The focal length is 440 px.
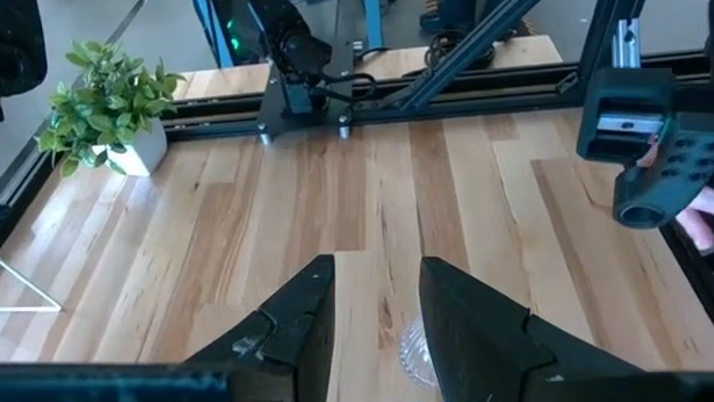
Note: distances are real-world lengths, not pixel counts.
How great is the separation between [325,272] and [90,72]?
1.613 feet

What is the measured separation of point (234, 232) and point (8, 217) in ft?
0.98

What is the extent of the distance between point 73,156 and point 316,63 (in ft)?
1.00

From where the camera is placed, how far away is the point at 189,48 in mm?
2600

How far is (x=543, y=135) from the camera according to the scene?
548 mm

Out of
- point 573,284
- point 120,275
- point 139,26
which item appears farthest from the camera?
point 139,26

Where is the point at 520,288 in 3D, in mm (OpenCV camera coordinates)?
(151, 81, 411)

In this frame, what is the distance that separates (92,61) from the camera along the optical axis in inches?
18.47

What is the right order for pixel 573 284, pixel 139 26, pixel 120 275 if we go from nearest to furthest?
pixel 573 284
pixel 120 275
pixel 139 26

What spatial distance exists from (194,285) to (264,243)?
8.4cm

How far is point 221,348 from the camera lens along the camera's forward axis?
6.2cm

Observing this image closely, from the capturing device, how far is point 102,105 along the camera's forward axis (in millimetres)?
472

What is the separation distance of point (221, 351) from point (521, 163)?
0.51 m

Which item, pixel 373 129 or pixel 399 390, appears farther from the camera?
pixel 373 129

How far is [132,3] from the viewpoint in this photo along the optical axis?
308.7 cm

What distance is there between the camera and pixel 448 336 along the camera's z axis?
0.09 metres

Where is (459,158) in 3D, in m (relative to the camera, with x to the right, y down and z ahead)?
(0.123, -0.051, 0.536)

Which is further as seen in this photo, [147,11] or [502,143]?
[147,11]

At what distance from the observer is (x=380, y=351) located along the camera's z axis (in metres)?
0.38

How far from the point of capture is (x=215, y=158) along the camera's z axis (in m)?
0.58

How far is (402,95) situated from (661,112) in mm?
350

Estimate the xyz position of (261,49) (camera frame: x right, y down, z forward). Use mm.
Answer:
(-109, -172, 496)

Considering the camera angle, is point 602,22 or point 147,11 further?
point 147,11
